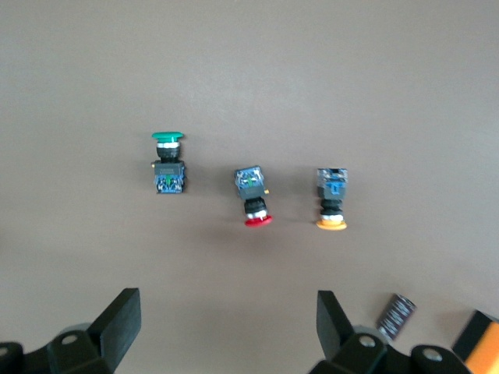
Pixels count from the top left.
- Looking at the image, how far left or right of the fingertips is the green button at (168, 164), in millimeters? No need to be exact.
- Best guess: 94 mm to the left.
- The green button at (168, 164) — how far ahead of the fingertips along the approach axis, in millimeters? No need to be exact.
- About 231 mm.
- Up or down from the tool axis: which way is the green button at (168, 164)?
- Shift up.
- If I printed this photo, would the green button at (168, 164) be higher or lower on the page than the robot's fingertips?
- In the photo, the green button at (168, 164) appears higher than the robot's fingertips.
